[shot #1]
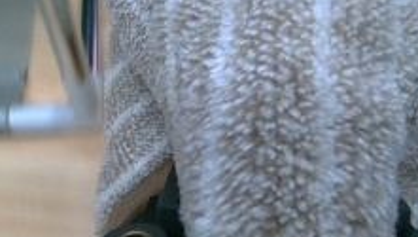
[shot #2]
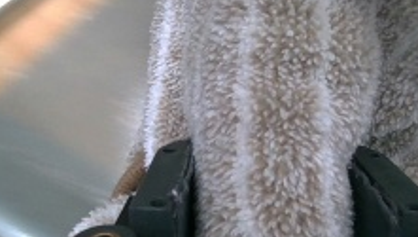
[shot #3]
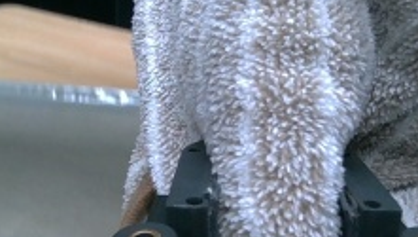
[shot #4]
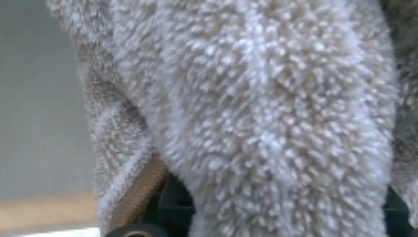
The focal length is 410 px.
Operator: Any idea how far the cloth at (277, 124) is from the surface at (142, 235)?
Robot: roughly 3.2 cm
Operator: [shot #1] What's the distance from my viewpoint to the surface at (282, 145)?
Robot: roughly 6.5 cm
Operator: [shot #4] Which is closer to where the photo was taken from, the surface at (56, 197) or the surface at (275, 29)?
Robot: the surface at (275, 29)
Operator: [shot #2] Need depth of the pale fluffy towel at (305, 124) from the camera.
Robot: roughly 7.9 cm
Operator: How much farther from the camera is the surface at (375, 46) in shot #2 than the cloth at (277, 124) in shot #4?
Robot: 2.1 cm
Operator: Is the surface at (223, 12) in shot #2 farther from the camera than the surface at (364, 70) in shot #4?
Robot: yes
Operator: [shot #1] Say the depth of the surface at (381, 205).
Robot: roughly 6.5 cm
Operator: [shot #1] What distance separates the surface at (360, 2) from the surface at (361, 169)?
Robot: roughly 2.9 cm
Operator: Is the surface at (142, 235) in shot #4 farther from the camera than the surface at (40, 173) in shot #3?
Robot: no
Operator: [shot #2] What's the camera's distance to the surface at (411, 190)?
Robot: roughly 7.2 cm
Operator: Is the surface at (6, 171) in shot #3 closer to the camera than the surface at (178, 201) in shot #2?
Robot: no
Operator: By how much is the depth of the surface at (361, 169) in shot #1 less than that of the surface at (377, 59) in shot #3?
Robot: 2.3 cm
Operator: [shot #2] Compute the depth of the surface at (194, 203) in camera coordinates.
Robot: roughly 8.4 cm
